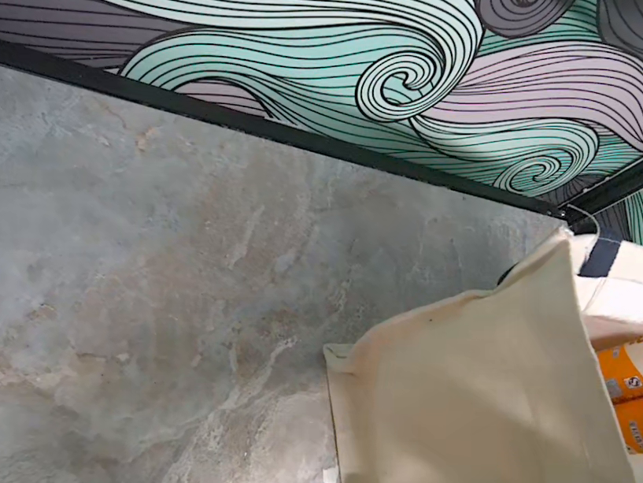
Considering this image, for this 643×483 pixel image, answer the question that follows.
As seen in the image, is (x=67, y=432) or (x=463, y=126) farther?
(x=463, y=126)

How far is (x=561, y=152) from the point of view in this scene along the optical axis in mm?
783

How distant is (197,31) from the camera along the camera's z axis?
477 mm

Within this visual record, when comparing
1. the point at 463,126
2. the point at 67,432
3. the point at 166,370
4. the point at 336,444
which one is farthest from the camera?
the point at 463,126

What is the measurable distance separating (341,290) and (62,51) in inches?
12.40

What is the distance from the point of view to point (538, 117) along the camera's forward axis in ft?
2.29

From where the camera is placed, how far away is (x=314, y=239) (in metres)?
0.53

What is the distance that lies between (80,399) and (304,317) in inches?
7.78

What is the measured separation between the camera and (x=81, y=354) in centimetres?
36.4

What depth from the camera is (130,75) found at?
499 millimetres

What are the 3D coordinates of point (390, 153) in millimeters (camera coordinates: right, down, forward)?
(91, -105, 691)

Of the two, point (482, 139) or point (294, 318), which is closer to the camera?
point (294, 318)

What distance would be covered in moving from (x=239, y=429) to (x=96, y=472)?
105mm

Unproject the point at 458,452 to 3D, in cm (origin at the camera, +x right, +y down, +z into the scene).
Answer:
(9.2, 13.3, 34.7)

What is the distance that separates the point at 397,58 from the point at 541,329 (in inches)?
13.61

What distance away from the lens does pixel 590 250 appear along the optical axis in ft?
1.14

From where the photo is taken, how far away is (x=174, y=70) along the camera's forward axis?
506 mm

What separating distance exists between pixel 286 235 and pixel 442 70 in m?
0.25

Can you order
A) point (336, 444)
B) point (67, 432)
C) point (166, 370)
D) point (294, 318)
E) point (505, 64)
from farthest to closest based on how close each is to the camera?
point (505, 64) > point (294, 318) > point (336, 444) > point (166, 370) > point (67, 432)

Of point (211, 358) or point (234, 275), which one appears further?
point (234, 275)

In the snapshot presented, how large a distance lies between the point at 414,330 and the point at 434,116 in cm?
33.9

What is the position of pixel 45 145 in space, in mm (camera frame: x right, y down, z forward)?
(-209, -67, 410)

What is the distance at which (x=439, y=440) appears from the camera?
35.9 centimetres
